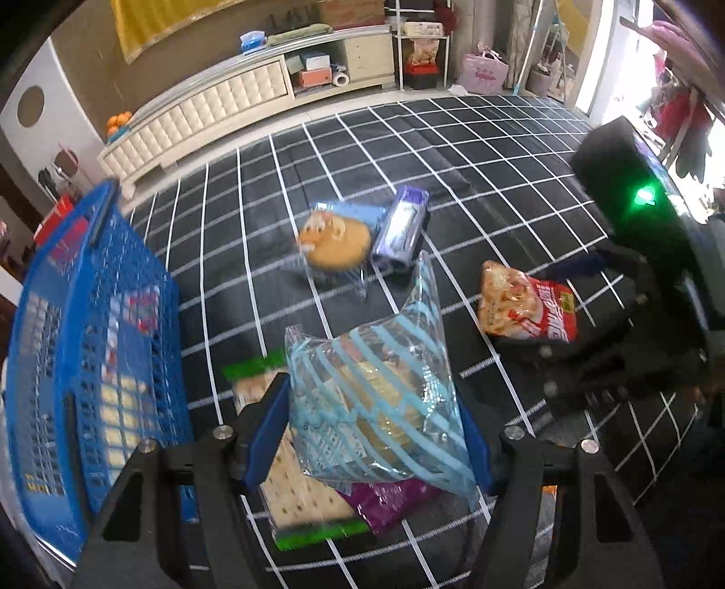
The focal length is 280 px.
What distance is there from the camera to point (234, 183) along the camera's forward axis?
28.9cm

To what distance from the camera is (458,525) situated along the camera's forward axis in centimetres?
12.9

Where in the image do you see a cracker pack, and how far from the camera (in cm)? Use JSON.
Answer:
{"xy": [295, 494], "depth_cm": 13.7}

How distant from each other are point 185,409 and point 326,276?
0.518ft

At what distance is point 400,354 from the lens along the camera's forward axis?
0.105 meters

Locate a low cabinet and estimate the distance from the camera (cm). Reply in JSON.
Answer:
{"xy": [204, 109], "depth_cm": 94.6}

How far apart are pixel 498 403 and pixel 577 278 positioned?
0.139 meters

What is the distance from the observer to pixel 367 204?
0.248 meters

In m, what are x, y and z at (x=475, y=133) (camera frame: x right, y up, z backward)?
(0.144, 0.224, -0.297)

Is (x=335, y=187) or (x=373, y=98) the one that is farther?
(x=373, y=98)

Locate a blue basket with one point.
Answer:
(91, 345)

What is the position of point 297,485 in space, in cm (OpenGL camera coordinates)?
(-4.2, -11.1, -14.0)

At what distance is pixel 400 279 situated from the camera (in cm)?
21.0

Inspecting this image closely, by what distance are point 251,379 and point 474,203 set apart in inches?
9.60

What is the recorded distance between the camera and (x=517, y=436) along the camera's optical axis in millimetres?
68

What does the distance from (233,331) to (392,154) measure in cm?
24.7

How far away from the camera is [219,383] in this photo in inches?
7.29

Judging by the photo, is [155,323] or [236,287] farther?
[236,287]

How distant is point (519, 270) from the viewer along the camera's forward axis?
0.197 metres

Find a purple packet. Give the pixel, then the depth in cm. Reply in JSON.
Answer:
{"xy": [390, 503], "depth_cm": 13.0}

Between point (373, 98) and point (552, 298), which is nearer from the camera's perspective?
point (552, 298)
